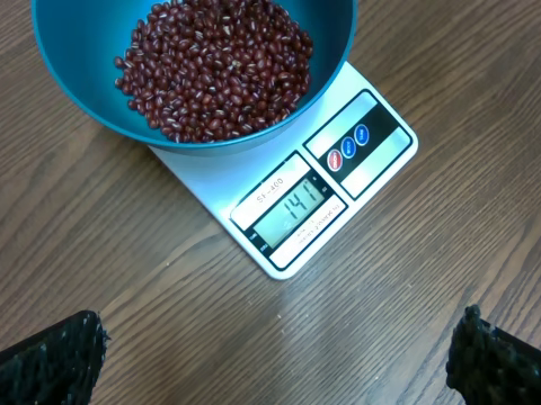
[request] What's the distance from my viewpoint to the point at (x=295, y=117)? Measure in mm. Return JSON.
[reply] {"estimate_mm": 182}
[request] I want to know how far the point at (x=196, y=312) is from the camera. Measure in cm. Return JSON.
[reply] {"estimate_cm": 25.9}
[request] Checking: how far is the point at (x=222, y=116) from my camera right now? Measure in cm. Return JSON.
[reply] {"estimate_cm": 23.1}
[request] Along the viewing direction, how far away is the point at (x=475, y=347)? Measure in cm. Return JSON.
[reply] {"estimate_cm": 8.4}
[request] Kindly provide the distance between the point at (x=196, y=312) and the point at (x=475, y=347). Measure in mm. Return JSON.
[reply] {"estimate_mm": 206}
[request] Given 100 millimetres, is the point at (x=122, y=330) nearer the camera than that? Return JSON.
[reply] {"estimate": false}
